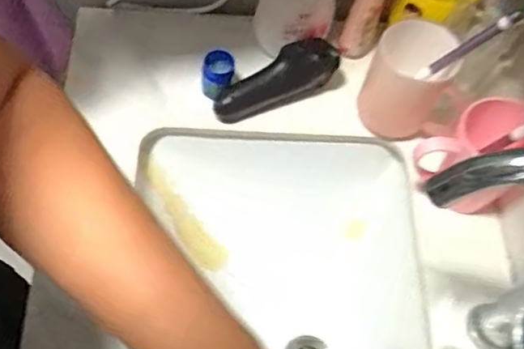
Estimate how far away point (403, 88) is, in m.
0.580
